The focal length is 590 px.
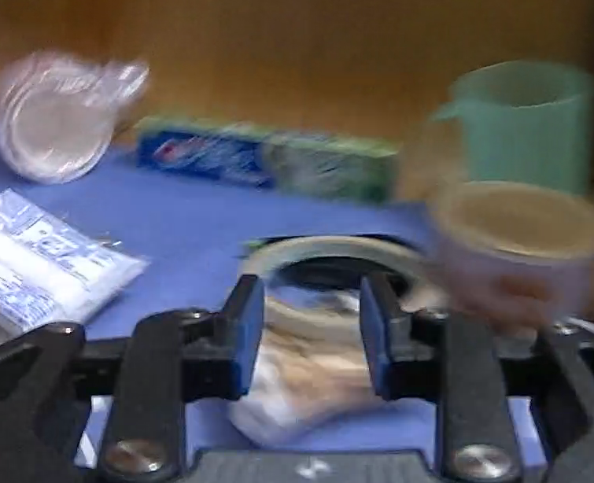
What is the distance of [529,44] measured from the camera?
1.233ft

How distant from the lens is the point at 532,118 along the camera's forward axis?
29.3 centimetres

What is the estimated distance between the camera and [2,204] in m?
0.29

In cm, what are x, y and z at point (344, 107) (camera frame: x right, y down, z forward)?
(3.8, -10.5, 45.2)

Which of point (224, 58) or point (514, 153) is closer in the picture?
point (514, 153)

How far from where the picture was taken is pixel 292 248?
0.959ft

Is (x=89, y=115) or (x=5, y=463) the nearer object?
(x=5, y=463)

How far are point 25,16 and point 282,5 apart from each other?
29.3 cm

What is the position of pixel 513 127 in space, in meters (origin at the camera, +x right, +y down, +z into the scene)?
(0.119, -0.061, 0.303)

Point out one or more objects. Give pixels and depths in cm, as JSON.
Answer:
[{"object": "small round paper tub", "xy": [522, 259], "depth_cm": 22.8}]

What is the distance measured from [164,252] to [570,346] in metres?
0.28

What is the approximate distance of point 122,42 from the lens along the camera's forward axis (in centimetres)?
50.3

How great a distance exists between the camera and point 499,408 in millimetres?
71

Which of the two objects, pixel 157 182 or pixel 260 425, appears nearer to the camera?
pixel 260 425

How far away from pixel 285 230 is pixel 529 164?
0.15 m

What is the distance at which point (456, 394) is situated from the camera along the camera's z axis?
0.247ft

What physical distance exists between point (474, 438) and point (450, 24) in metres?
0.38

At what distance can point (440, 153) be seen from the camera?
0.36 metres
